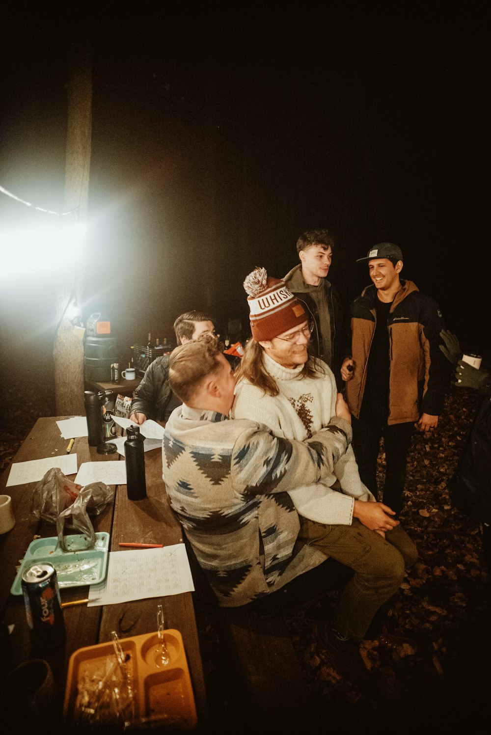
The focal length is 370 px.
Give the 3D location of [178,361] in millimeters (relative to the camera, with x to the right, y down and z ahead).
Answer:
(-304, -27, 1703)

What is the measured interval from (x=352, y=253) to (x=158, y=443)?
9.34 m

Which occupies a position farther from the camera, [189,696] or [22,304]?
[22,304]

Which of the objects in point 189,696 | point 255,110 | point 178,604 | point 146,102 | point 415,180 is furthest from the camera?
point 415,180

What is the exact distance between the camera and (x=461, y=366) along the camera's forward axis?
9.43ft

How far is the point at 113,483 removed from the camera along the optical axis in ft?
7.45

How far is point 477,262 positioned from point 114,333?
17.0 meters

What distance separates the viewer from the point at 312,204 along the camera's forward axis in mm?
9109

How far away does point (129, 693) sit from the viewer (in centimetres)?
108

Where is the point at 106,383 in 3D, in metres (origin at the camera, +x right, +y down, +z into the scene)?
(-1.99, 0.23, 5.37)

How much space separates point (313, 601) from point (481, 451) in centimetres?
139

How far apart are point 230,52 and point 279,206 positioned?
2900mm

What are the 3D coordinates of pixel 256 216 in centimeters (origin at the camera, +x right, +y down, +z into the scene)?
(24, -333, 829)

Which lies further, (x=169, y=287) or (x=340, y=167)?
(x=340, y=167)

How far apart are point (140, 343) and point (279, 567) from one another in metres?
5.72

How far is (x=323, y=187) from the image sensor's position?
9.24 metres

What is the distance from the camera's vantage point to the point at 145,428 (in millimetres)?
3109

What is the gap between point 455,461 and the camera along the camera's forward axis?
5.45 m

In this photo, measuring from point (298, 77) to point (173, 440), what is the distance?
29.2 ft

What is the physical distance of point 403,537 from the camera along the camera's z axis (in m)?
2.14

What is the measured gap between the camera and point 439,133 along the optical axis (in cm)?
1292

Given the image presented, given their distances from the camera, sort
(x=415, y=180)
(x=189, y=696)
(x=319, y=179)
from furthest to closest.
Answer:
1. (x=415, y=180)
2. (x=319, y=179)
3. (x=189, y=696)

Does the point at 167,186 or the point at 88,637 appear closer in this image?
the point at 88,637
